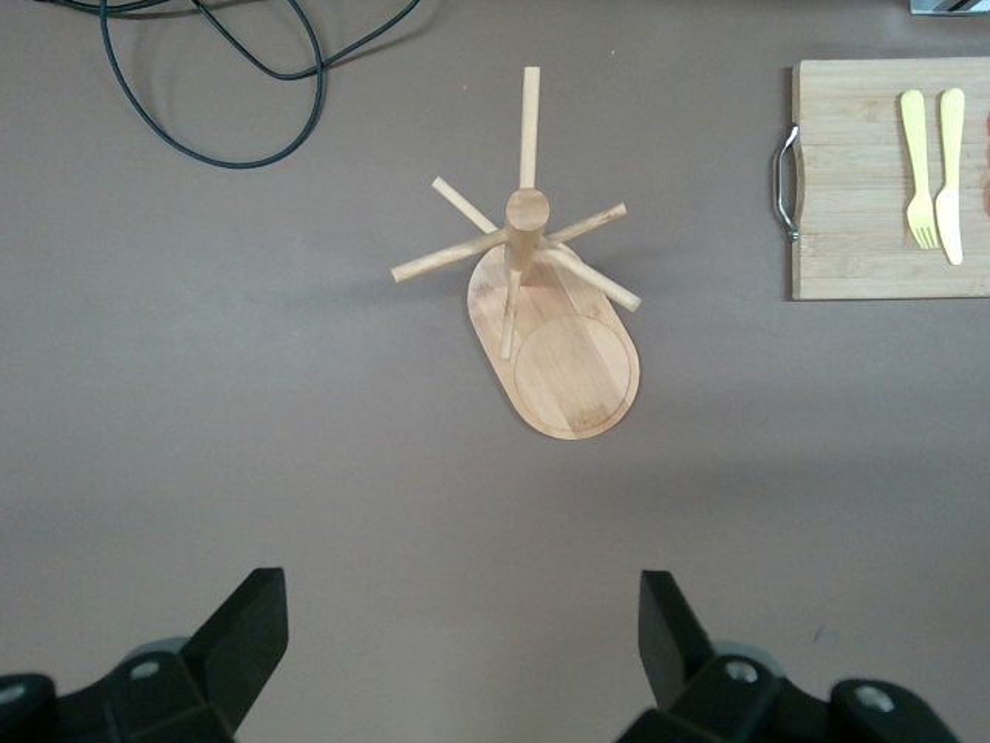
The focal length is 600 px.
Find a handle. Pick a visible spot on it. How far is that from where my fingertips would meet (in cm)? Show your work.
Where the fingertips would meet: at (462, 605), depth ≈ 16.4 cm
Handle: at (953, 101), depth ≈ 59.4 cm
Ahead = object depth - fingertip depth = 59.4 - 16.4 = 43.0 cm
Right of the fingertips ≈ 46.3 cm
Down from the fingertips ≈ -33.8 cm
Straight-line distance = √(ahead² + right² + down²) = √(43.0² + 46.3² + (-33.8)²) = 71.7 cm
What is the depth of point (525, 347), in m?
0.61
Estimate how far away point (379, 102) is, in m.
0.61
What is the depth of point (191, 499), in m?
0.63
